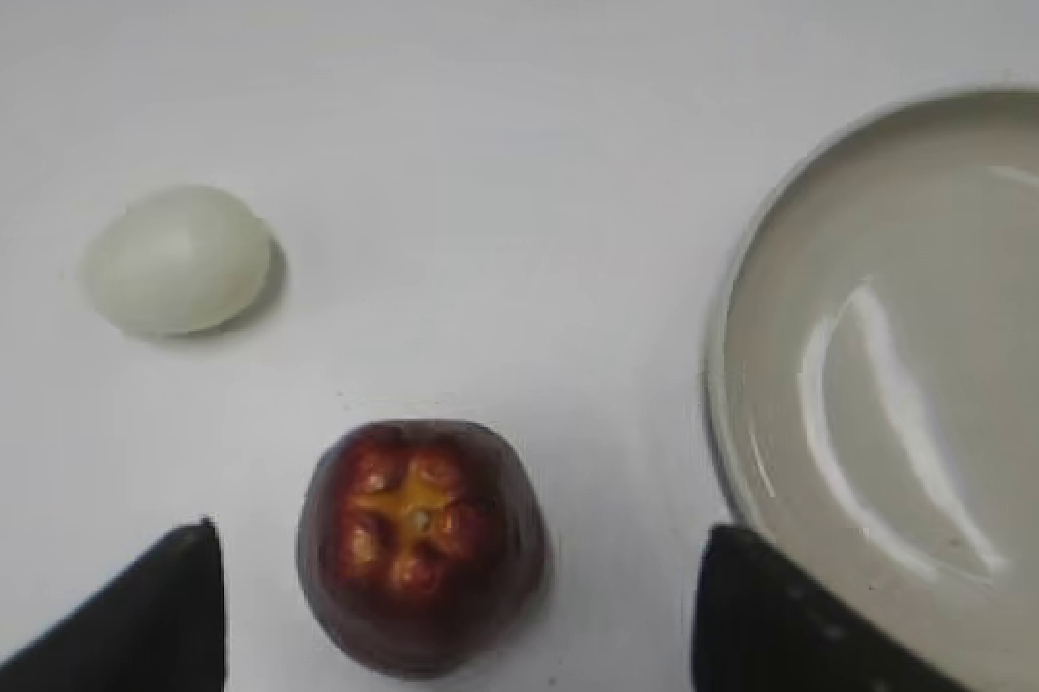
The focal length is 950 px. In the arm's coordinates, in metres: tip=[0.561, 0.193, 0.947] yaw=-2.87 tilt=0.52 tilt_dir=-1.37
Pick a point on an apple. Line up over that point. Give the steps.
Apple: at (420, 532)
Where the gripper would land: (426, 543)
Gap right in the picture ≈ -0.001 m
Gap up in the picture ≈ 0.002 m
Picture right, in the arm's axes = (cos(yaw), sin(yaw)) = (cos(-2.87), sin(-2.87)) = (-0.963, -0.268)
Picture up, in the arm's axes = (-sin(yaw), cos(yaw)) = (0.268, -0.963)
Move = gap right * picture right + gap up * picture up = -0.001 * (-0.963, -0.268) + 0.002 * (0.268, -0.963) = (0.001, -0.002) m
New position = tip + move = (0.561, 0.193) + (0.001, -0.002) = (0.562, 0.191) m
Distance to move = sqrt(0.001^2 + (-0.002)^2) = 0.002 m
Already lined up (within 0.02 m)? 0.002 < 0.02, so yes
